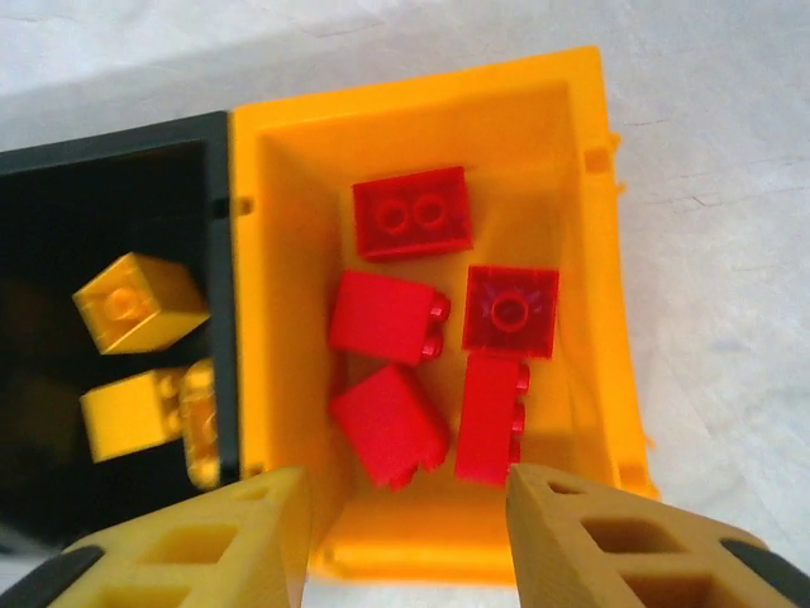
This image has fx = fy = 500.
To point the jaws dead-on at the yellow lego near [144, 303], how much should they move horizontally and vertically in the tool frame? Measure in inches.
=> left by 4.5, then down by 0.9
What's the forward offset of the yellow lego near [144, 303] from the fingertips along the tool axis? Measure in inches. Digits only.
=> 5.0
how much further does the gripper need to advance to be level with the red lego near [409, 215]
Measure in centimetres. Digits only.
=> 13.7
